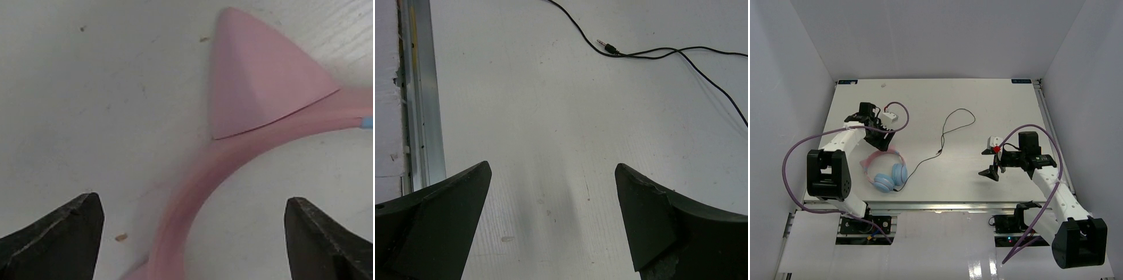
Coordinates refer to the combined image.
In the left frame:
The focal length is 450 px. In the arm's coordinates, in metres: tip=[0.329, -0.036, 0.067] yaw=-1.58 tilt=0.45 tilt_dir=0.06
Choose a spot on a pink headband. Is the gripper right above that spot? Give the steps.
Pink headband: pixel (193, 211)
Going straight down, the gripper lands at: (199, 149)
Gap right in the image ≈ -0.002 m
Gap up in the image ≈ -0.029 m
Image right, in the arm's axes = (cos(yaw), sin(yaw)) = (cos(-1.58), sin(-1.58)) = (-0.009, -1.000)
Image up, in the arm's axes = (-sin(yaw), cos(yaw)) = (1.000, -0.009)
Move = gap right * image right + gap up * image up = -0.002 * (-0.009, -1.000) + (-0.029) * (1.000, -0.009) = (-0.029, 0.002) m
New position = tip + move = (0.329, -0.036) + (-0.029, 0.002) = (0.300, -0.034) m
Distance to move = sqrt((-0.029)^2 + 0.002^2) = 0.029 m
Lined up (within 0.02 m)? 0.029 >= 0.02, so no
